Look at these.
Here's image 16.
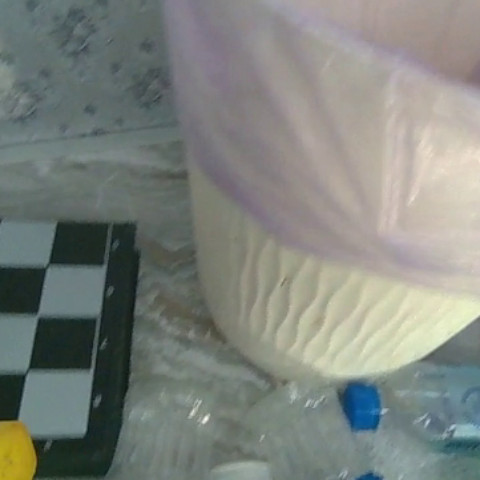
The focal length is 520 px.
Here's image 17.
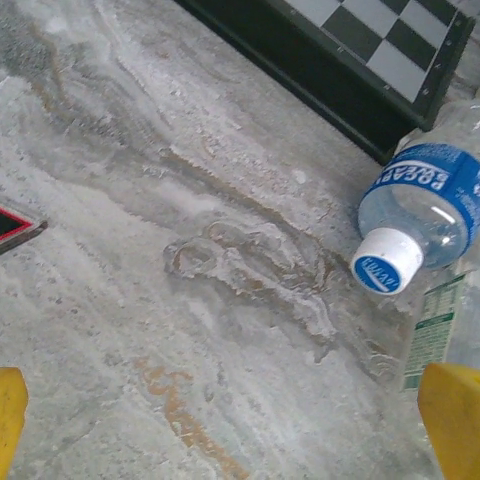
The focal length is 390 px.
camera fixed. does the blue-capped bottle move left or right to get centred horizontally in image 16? left
